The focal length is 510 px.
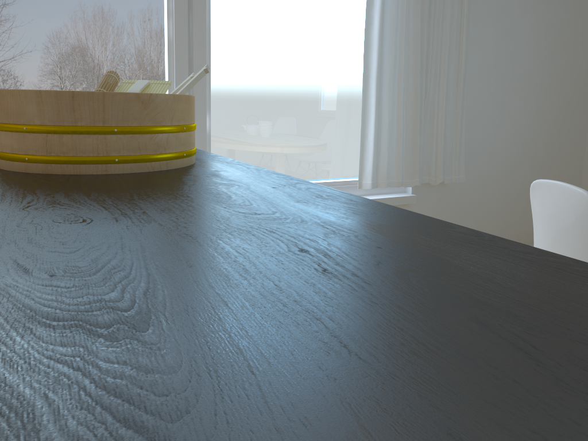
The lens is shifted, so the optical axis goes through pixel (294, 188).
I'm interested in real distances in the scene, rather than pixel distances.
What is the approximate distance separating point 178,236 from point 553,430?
1.15 feet

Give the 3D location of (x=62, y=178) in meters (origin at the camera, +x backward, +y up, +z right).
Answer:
(-0.80, 0.02, -0.37)

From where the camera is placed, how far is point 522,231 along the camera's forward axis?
3.68 metres

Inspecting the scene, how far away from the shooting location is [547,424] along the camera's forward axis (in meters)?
0.21

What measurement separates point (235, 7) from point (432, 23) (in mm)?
1139

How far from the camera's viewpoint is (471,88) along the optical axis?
3.22 m

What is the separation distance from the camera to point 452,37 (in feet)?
9.83

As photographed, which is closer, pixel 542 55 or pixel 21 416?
pixel 21 416

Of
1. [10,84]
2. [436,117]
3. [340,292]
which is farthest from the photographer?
[436,117]

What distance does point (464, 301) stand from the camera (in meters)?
0.33

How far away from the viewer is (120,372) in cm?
24

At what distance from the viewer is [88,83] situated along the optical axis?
7.37 ft

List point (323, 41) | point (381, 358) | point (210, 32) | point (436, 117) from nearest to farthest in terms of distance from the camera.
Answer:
point (381, 358)
point (210, 32)
point (323, 41)
point (436, 117)

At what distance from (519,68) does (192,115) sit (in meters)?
3.02

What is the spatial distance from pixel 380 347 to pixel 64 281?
22 cm

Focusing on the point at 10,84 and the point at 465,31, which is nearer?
the point at 10,84

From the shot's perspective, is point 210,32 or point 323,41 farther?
point 323,41

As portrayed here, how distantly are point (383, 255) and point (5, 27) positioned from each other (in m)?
2.18

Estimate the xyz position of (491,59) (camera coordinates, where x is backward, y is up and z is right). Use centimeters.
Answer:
(-326, 83, 127)

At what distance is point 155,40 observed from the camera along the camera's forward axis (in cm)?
235

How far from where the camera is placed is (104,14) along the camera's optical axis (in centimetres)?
223

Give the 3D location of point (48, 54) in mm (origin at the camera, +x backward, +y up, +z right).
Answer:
(-2156, 569, -1041)

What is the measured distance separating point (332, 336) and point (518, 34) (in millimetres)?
3561
